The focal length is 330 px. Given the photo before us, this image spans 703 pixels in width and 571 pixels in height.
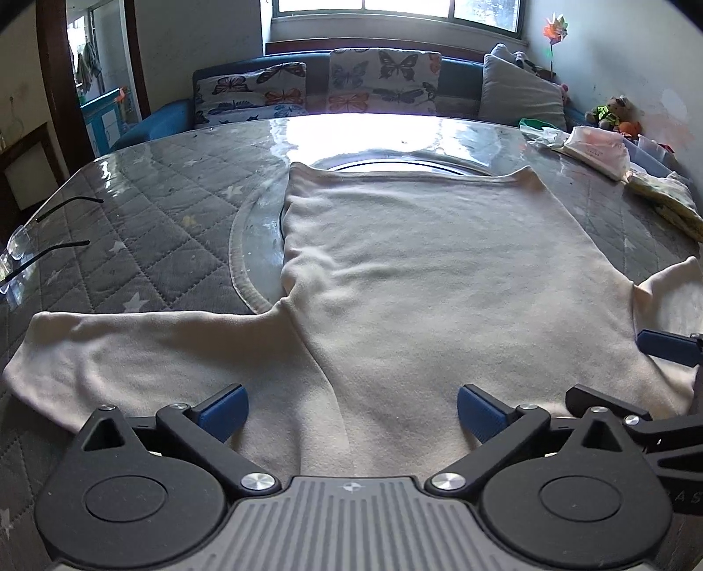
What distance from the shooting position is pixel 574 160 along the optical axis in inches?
16.96

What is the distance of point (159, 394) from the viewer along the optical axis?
0.493ft

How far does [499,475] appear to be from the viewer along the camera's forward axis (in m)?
0.059

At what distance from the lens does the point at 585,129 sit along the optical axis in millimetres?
405

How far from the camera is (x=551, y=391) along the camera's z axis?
0.153 meters

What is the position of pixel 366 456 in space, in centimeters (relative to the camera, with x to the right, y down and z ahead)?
(0.6, 6.3, 12.9)

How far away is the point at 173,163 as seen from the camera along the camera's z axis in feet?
1.216

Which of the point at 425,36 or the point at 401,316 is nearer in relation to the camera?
the point at 401,316

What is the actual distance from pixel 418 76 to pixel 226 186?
5.275 ft

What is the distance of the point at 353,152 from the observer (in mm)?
367

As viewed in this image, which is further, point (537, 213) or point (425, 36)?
point (425, 36)

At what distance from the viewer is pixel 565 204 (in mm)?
309

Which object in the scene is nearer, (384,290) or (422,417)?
(422,417)

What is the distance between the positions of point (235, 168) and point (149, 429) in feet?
1.106

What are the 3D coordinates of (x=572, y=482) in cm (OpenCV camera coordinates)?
(4.7, 3.7, 5.1)

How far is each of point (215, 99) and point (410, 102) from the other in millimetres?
1013

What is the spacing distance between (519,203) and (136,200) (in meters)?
0.426
